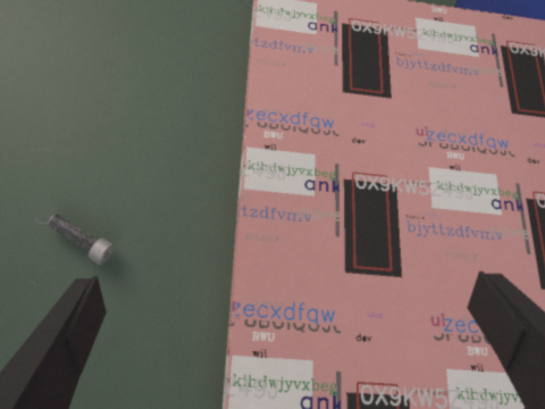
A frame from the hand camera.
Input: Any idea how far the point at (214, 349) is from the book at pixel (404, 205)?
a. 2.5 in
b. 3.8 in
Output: b.
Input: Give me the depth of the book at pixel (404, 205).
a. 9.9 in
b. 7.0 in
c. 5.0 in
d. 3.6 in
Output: b.
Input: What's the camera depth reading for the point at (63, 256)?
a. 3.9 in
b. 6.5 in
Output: b.
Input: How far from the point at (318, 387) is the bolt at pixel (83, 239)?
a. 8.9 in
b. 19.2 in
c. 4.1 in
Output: c.
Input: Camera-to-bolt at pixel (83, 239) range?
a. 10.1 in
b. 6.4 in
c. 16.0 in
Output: b.
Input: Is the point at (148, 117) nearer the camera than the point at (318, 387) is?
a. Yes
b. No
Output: b.
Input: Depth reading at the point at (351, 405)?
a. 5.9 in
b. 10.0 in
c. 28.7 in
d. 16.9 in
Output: a.
